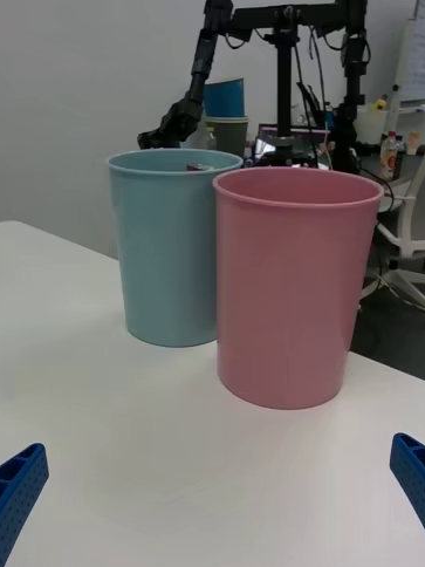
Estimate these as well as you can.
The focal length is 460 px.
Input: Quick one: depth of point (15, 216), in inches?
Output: 65.4 in
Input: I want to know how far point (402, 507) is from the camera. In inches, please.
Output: 14.4 in
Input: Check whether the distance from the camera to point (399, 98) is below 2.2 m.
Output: no
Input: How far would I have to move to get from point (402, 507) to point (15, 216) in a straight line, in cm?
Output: 161.1 cm
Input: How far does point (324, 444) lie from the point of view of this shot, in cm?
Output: 43.3 cm
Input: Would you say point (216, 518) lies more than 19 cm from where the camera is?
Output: yes
